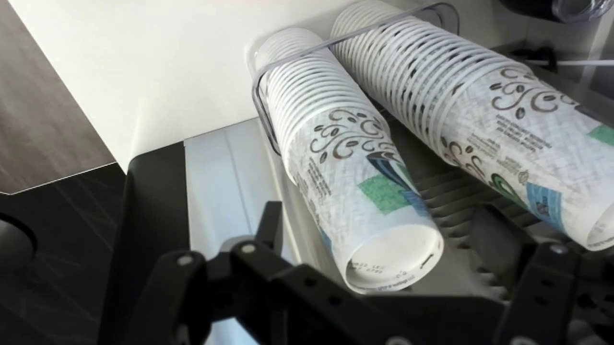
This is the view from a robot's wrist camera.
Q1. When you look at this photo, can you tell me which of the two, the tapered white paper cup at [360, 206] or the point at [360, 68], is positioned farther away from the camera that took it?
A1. the point at [360, 68]

